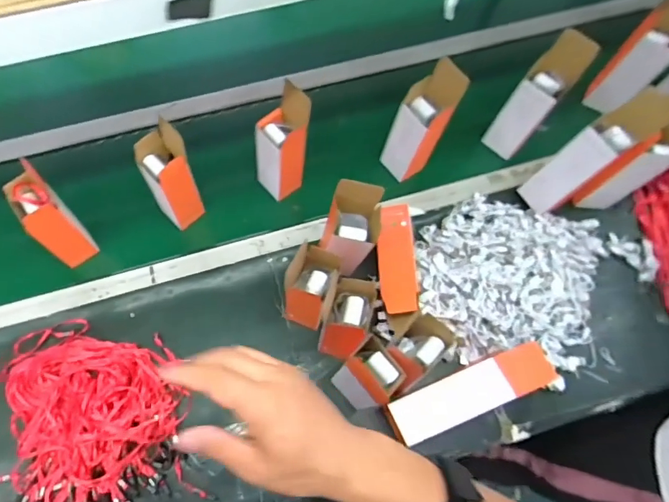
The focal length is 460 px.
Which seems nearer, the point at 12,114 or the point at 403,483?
the point at 403,483

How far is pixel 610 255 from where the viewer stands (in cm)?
93.1

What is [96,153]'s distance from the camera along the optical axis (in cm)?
85.5

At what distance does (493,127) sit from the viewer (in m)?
0.948

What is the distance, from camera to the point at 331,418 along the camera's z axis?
357 millimetres

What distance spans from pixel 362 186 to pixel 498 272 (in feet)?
1.054

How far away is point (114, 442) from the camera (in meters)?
0.666

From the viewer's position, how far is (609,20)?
113.0 centimetres

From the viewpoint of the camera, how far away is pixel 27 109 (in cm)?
107.0

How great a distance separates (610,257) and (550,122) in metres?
0.328

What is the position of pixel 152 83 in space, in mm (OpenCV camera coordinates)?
(-445, -408, 1055)

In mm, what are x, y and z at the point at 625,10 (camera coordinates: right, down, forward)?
(641, -538, 1104)

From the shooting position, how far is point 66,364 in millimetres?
690

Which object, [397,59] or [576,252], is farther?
[397,59]

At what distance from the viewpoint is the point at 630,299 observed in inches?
36.61

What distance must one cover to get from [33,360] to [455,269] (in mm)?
732

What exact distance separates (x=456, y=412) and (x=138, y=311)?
562 mm

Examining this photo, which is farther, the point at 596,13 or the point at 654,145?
the point at 596,13

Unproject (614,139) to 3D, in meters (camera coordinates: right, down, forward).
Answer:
(0.440, -0.179, 0.789)

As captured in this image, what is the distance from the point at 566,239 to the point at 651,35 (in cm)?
40.5

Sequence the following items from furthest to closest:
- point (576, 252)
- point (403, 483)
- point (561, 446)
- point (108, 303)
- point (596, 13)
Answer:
point (561, 446)
point (596, 13)
point (576, 252)
point (108, 303)
point (403, 483)

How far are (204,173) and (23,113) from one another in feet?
1.816

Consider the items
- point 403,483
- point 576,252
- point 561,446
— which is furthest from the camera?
point 561,446
